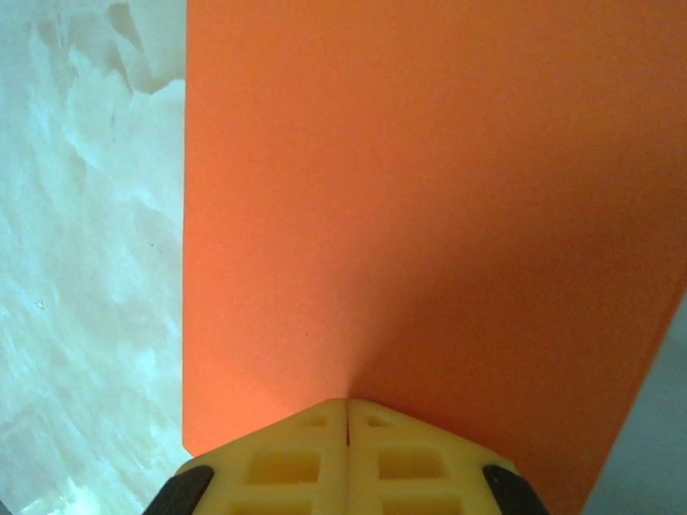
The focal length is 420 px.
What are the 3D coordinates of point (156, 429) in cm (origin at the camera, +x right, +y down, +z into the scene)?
(-6.3, 5.7, 14.1)

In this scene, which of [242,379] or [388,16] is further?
[242,379]

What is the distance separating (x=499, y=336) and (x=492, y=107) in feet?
0.12

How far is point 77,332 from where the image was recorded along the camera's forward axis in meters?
0.16

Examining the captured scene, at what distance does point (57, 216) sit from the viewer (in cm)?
14.4

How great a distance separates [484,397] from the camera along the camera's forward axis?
0.246 feet

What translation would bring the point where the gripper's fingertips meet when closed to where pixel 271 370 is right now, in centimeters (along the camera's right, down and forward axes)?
(-1.8, -0.9, 1.0)

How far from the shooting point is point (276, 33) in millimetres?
80

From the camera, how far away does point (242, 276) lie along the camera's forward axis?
0.10 meters

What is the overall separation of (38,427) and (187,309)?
0.15 m

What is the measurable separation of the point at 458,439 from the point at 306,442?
0.03 meters

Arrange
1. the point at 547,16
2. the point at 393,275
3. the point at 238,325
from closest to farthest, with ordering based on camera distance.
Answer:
the point at 547,16
the point at 393,275
the point at 238,325

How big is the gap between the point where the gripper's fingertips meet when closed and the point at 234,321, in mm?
37

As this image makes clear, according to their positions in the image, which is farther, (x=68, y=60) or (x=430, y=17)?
(x=68, y=60)

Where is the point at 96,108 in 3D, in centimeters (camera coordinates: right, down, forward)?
(-6.9, -4.3, 11.7)

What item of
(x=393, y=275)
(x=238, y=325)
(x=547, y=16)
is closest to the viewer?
(x=547, y=16)

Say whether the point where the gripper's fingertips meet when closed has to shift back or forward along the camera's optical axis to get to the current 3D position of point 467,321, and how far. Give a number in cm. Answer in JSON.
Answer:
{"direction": "back", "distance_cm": 2.0}

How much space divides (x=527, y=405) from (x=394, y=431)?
0.076 feet

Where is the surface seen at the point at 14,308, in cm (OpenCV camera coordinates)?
(-14.4, 2.0, 18.3)

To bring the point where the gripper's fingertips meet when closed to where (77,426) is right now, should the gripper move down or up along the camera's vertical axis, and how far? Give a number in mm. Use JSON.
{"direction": "down", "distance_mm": 34}

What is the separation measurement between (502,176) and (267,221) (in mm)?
50

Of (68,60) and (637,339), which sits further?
(68,60)

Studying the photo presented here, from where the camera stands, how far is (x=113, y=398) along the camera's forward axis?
15.3 cm

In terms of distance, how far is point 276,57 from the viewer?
0.08m

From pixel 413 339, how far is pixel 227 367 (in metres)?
0.06

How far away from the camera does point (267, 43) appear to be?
0.08 metres

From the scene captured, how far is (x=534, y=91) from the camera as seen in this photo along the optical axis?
60mm
